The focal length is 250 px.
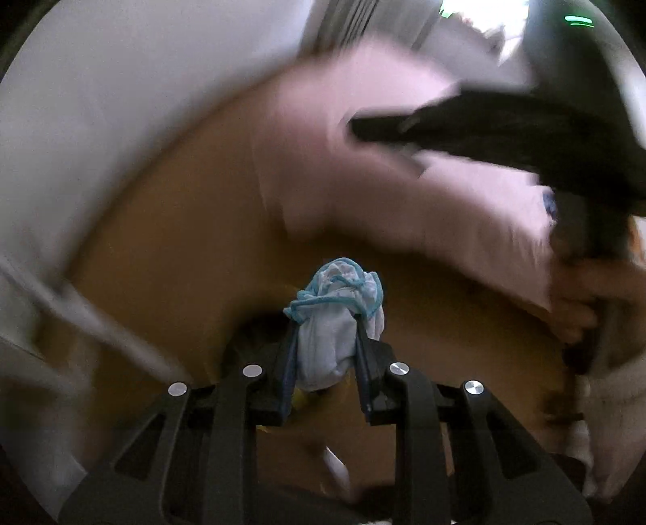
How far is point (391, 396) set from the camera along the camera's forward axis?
68 mm

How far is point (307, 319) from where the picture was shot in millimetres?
109

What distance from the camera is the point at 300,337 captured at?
103mm

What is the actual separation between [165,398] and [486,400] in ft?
0.325

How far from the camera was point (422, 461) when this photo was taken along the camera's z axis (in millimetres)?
39

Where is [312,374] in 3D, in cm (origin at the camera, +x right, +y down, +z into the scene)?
(-0.3, 4.5, 9.6)

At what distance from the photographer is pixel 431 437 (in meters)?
0.045

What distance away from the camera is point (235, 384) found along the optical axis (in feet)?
0.233

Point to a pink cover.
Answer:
(404, 181)

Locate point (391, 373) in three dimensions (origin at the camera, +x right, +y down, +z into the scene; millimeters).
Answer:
(23, 34, 72)

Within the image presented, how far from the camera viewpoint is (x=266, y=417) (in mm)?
65

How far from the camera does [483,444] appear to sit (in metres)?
0.038
